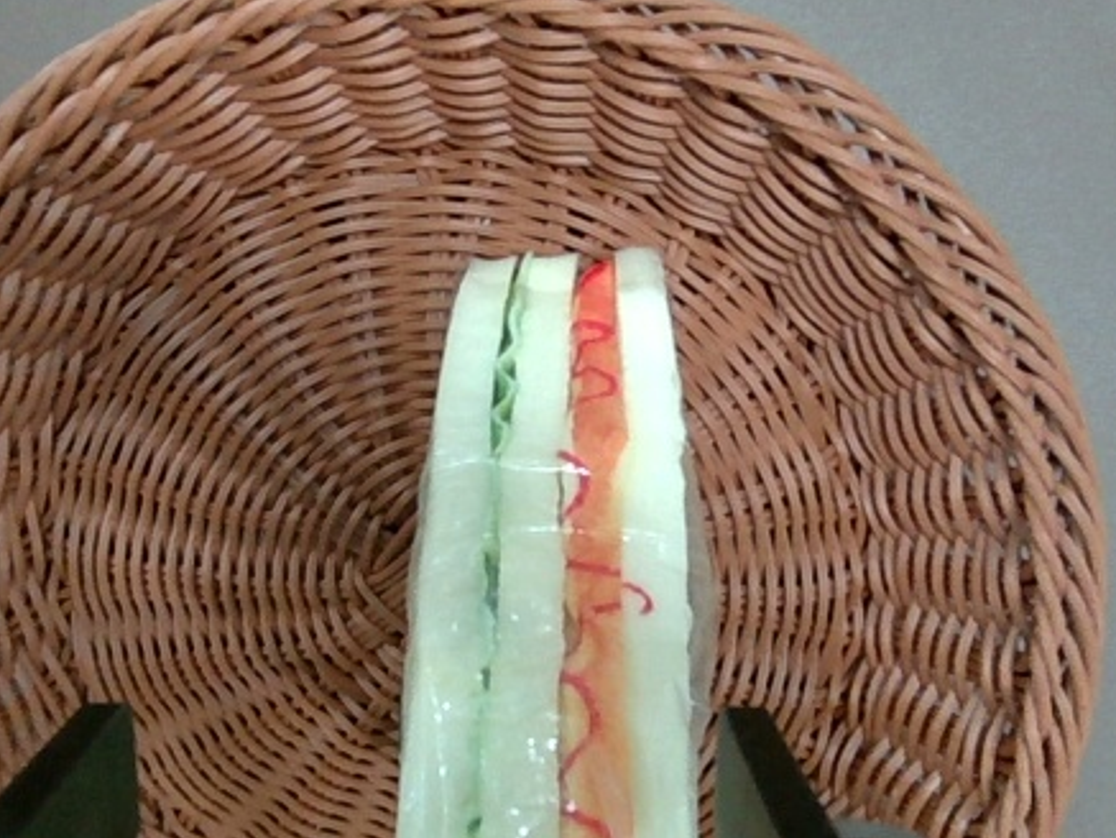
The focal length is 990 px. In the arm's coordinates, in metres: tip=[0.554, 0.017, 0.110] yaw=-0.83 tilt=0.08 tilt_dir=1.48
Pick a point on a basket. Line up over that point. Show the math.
Basket: pixel (144, 415)
Going straight down, the gripper lands at: (435, 717)
Gap right in the picture ≈ -0.088 m
Gap up in the picture ≈ 0.040 m
Picture right, in the arm's axes = (cos(yaw), sin(yaw)) = (cos(-0.83), sin(-0.83)) = (0.675, -0.738)
Picture up, in the arm's axes = (-sin(yaw), cos(yaw)) = (0.738, 0.675)
Move = gap right × picture right + gap up × picture up = -0.088 × (0.675, -0.738) + 0.040 × (0.738, 0.675) = (-0.030, 0.092) m
New position = tip + move = (0.554, 0.017) + (-0.030, 0.092) = (0.524, 0.109) m
Length of the move = √((-0.030)² + 0.092²) = 0.097 m
Already lined up (within 0.02 m)? 0.097 ≥ 0.02, so no
